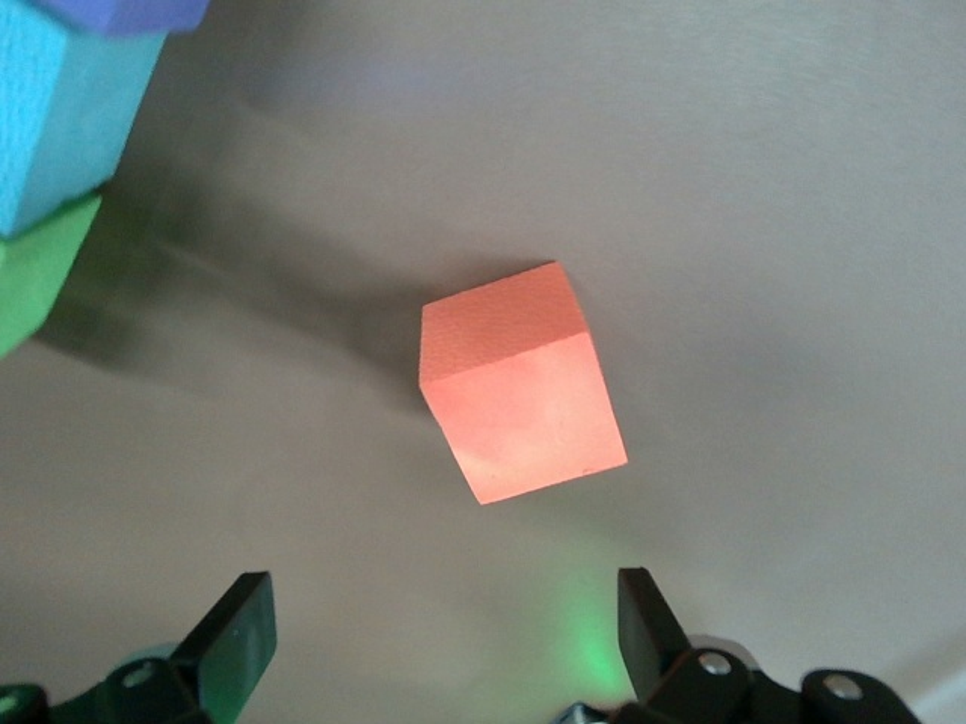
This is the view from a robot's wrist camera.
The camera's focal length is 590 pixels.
Measured along the approach axis, the fingertips are short of the orange block at pixel (510, 380) by 1.3 in.
With respect to the fingers, the green block at pixel (38, 257) is located on the left.
To land the fingertips on the light blue block at pixel (71, 83), translate the gripper 3.6 in left, 5.1 in up and 0.3 in back.
The side of the gripper that the orange block at pixel (510, 380) is on is the right.
The forward offset of the green block at pixel (38, 257) from the gripper's fingertips along the gripper's axis is 1.2 in.
